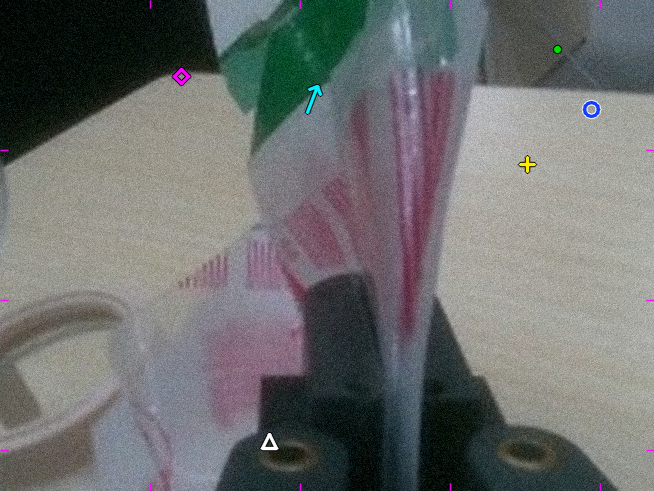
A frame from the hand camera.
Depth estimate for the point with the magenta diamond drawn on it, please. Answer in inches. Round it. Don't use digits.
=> Twenty-nine inches.
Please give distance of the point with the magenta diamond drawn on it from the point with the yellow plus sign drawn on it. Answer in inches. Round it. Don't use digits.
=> Sixteen inches.
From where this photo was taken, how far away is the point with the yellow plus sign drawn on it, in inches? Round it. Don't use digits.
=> Eighteen inches.
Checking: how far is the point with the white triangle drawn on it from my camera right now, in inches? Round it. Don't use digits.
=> Three inches.
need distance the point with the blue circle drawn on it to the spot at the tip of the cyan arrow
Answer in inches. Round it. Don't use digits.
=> Sixteen inches.
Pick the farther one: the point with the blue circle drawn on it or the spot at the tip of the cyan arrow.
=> The point with the blue circle drawn on it.
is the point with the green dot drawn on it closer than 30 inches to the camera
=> No.
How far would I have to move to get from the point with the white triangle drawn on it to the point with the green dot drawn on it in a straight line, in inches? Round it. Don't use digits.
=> Eighty-four inches.
